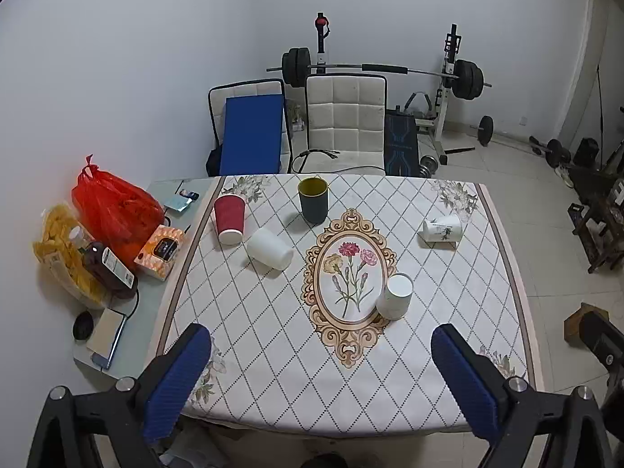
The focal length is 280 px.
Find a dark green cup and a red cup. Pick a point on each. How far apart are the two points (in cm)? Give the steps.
Dark green cup: pixel (313, 189), depth ~ 67.8 cm
Red cup: pixel (230, 206), depth ~ 67.2 cm
Difference in the image plane ~ 21.2 cm
Depth difference = 67.8 - 67.2 = 0.6 cm
Distance = sqrt(difference in the image plane**2 + depth difference**2) = sqrt(21.2**2 + 0.6**2) = 21.2 cm
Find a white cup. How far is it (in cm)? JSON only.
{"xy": [393, 303], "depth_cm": 50.2}
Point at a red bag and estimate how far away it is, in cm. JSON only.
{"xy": [119, 214], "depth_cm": 59.6}
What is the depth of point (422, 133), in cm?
226.7
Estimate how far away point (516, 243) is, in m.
1.498
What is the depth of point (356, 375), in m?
0.478
